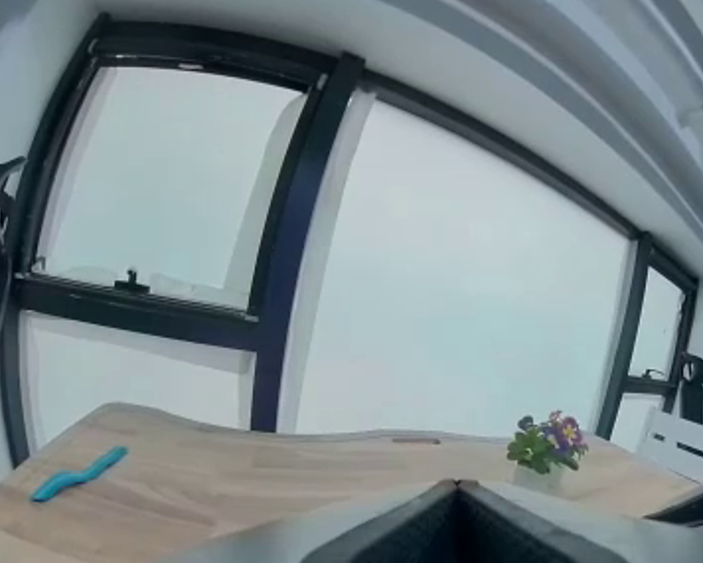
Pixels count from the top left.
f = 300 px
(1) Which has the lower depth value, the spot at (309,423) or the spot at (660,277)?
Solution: The spot at (309,423)
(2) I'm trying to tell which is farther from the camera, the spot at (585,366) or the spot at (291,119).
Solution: The spot at (585,366)
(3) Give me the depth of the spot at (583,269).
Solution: 113.9 centimeters
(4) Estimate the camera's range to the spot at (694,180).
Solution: 83.4 centimeters
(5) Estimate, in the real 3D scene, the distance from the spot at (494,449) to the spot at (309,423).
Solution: 61.6 centimeters
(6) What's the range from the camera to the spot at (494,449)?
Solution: 57.9 centimeters
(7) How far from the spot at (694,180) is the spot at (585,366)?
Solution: 114.6 centimeters
